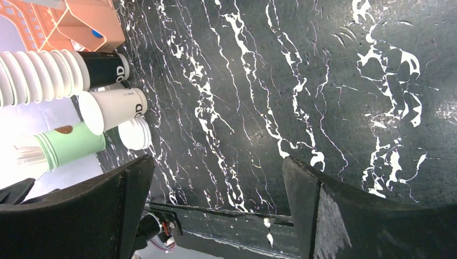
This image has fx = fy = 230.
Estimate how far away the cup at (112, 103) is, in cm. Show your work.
Actual size: about 7.3 cm
Edges: (111, 90), (114, 127)
Size in the image = sqrt((114 - 111)^2 + (127 - 90)^2) = 37 px
Depth = focal length * actual size / size in the image = 230 * 7.3 / 37 = 45.4 cm
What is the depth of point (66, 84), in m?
0.42
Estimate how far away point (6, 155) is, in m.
0.55
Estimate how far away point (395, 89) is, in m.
0.24
